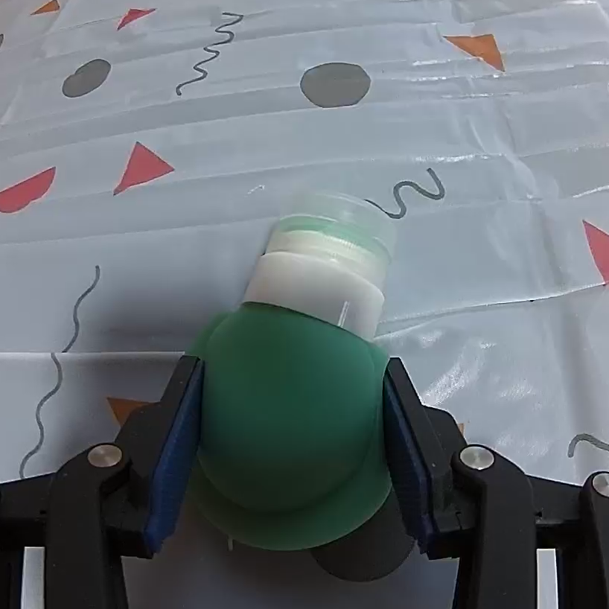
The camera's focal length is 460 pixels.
What would you say the width of the green squeeze bottle is?

4.2 centimetres

How far from the camera would you say the green squeeze bottle is?

9.2 centimetres

Would you mind estimating how wide the white cap at x=327, y=257 is?

3.3 centimetres

What distance separates the white cap at x=327, y=257 from the camera?

11.5 centimetres

